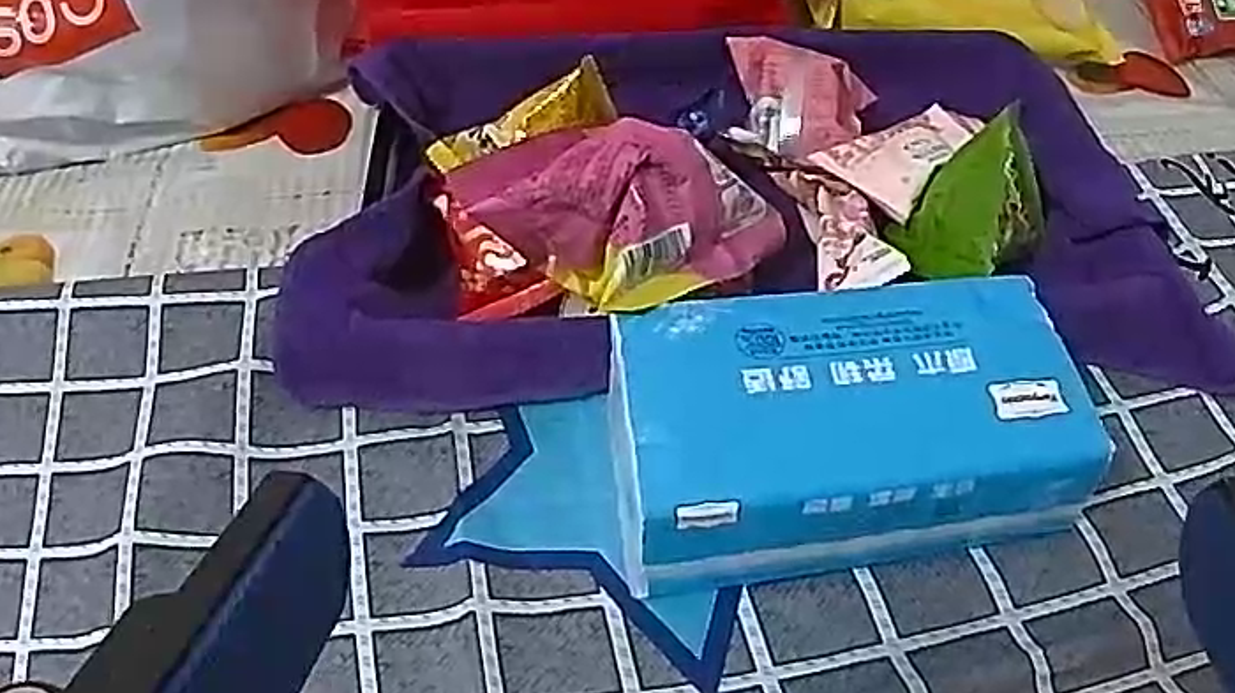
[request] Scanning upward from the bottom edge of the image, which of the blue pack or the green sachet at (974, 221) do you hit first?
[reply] the blue pack
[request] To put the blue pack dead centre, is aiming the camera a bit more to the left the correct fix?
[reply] no
